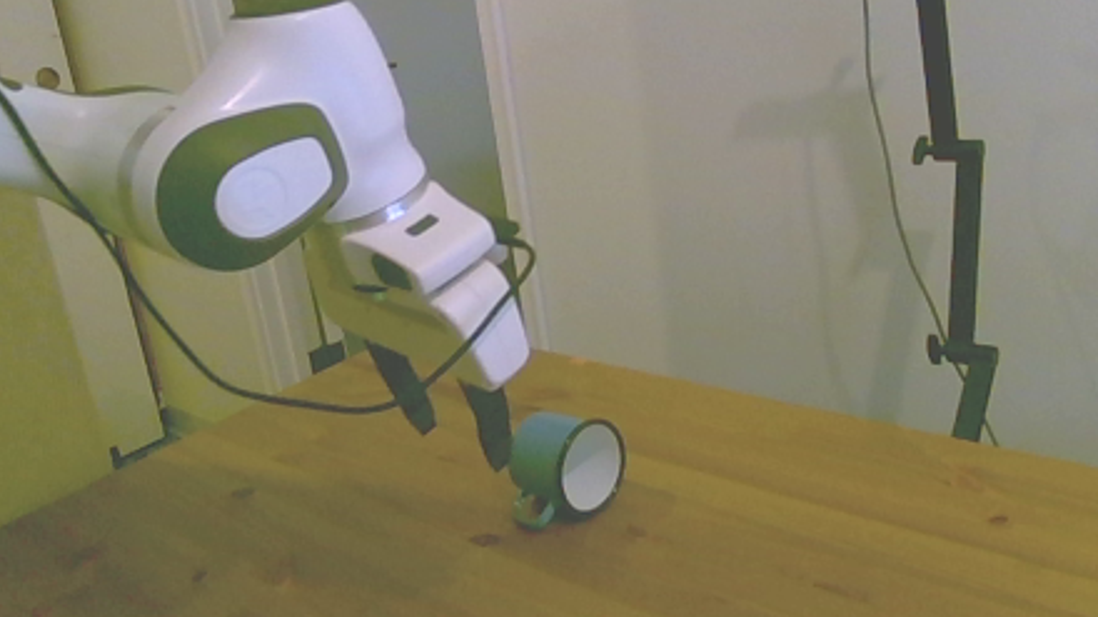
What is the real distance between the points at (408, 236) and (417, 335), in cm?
8.5
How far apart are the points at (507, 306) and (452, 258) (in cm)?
5.0
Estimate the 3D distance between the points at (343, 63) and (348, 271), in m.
0.134
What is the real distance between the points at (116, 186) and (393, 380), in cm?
26.8
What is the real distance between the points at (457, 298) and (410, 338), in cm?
8.7
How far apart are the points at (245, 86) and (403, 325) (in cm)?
20.2
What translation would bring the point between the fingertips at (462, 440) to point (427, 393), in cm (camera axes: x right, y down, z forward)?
-2.9, -3.2, 2.1
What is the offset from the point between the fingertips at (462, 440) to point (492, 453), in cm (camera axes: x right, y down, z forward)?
2.6, -0.2, -4.6
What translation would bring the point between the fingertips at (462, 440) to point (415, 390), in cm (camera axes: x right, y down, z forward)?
-3.7, -3.5, 1.2
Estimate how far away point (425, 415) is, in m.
0.767
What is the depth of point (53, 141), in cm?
57.8
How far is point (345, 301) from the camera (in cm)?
71.6
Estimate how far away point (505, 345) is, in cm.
62.3
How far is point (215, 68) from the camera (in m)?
0.560
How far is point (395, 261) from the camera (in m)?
0.598
